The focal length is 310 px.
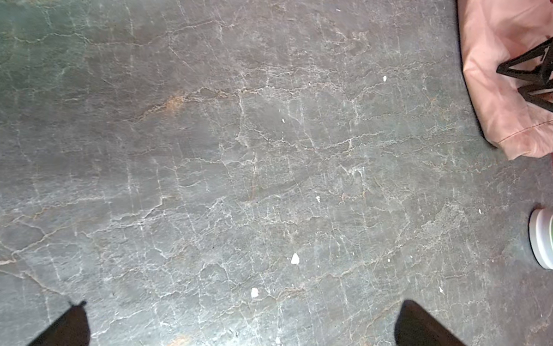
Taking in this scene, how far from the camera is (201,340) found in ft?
0.793

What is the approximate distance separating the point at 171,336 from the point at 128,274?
0.054 meters

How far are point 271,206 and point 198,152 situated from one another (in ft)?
0.267

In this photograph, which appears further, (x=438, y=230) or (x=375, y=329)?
(x=438, y=230)

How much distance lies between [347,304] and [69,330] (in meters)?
0.283

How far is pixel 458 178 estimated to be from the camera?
1.512ft

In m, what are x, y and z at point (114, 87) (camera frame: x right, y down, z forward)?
(-0.123, -0.061, 0.219)

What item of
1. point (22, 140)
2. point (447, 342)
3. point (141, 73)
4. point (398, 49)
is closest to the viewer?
point (447, 342)

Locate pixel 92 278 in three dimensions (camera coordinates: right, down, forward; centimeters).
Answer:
(-12.4, 6.5, 20.3)

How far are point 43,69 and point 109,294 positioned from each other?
15.1 cm

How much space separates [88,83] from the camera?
20.9cm

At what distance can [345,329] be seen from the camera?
1.055 feet

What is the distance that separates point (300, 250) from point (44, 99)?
0.237 m

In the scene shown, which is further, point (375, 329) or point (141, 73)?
point (375, 329)

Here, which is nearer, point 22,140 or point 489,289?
point 22,140

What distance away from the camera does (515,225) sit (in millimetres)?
531

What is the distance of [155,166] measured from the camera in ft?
0.760

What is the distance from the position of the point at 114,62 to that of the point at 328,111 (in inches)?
8.47

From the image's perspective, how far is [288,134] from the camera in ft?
1.004

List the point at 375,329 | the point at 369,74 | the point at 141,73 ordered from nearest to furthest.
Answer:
1. the point at 141,73
2. the point at 375,329
3. the point at 369,74

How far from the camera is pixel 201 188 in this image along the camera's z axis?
0.251 m

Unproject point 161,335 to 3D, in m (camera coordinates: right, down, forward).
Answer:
(-0.083, 0.107, 0.226)

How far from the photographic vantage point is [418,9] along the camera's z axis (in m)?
0.459
